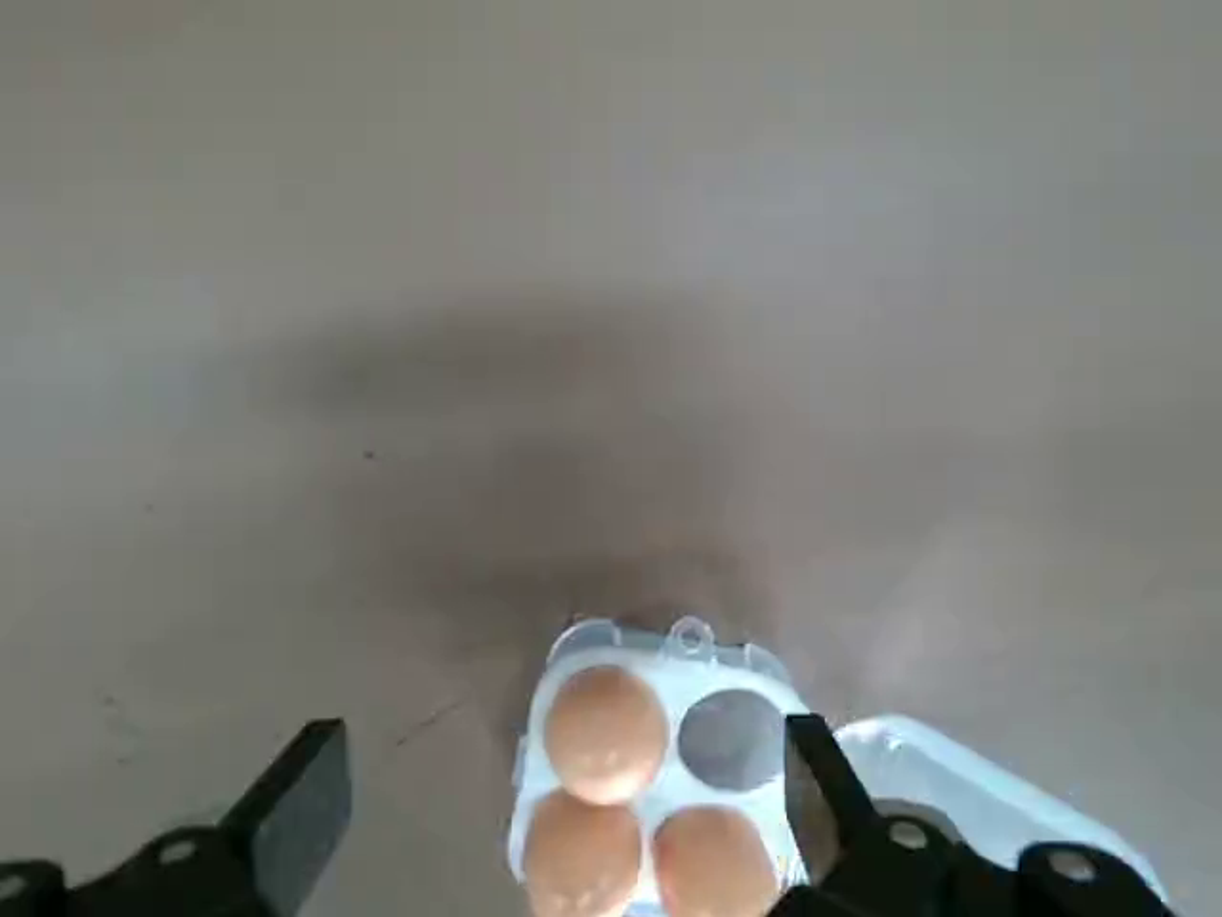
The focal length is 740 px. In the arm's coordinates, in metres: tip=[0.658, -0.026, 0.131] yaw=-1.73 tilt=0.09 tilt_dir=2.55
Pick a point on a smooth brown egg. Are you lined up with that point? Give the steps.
Smooth brown egg: pixel (711, 858)
Going straight down, the gripper lands at: (604, 540)
Offset right in the image ≈ 0.039 m
Offset up in the image ≈ -0.102 m
Image right, in the arm's axes = (cos(yaw), sin(yaw)) = (cos(-1.73), sin(-1.73)) = (-0.159, -0.987)
Image up, in the arm's axes = (-sin(yaw), cos(yaw)) = (0.987, -0.159)
Move = offset right * image right + offset up * image up = 0.039 * (-0.159, -0.987) + (-0.102) * (0.987, -0.159) = (-0.107, -0.022) m
Target = tip + move = (0.658, -0.026) + (-0.107, -0.022) = (0.551, -0.048) m
Distance to move = sqrt((-0.107)^2 + (-0.022)^2) = 0.109 m
Lined up (within 0.02 m)? 0.109 >= 0.02, so no
